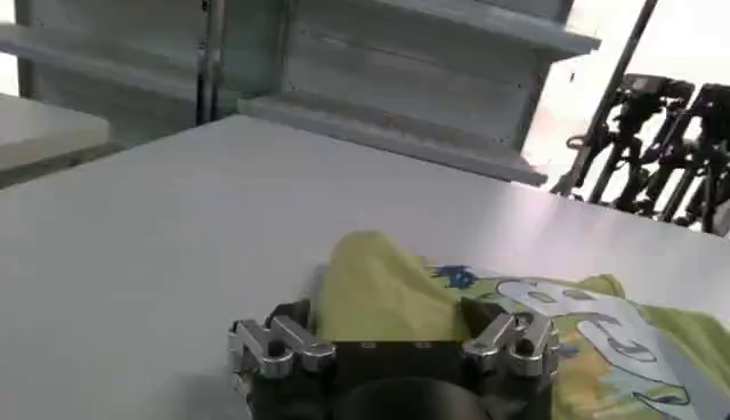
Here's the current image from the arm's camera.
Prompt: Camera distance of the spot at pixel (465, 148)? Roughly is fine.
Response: 116 centimeters

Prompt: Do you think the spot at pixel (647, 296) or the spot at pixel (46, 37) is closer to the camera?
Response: The spot at pixel (647, 296)

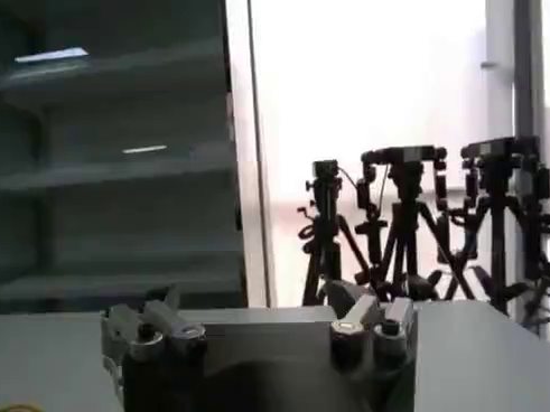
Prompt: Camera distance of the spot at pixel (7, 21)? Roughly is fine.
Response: 138 centimeters

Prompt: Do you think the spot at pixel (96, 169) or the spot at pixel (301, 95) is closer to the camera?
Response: The spot at pixel (96, 169)

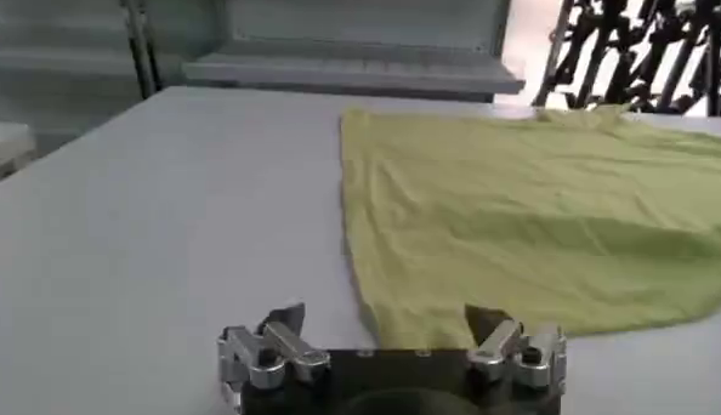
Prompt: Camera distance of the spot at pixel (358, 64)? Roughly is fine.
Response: 113 centimeters

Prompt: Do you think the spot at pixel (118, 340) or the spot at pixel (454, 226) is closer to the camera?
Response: The spot at pixel (118, 340)

